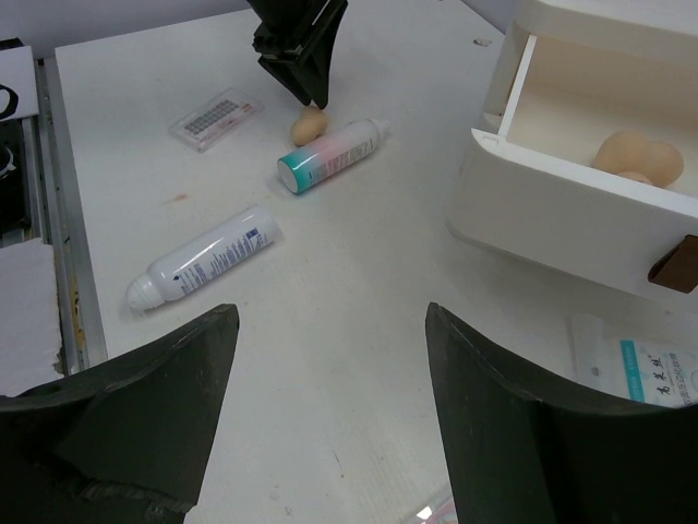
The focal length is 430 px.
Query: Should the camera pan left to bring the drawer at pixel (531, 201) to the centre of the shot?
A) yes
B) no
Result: B) no
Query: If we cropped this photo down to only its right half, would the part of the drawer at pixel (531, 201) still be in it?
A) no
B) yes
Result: B) yes
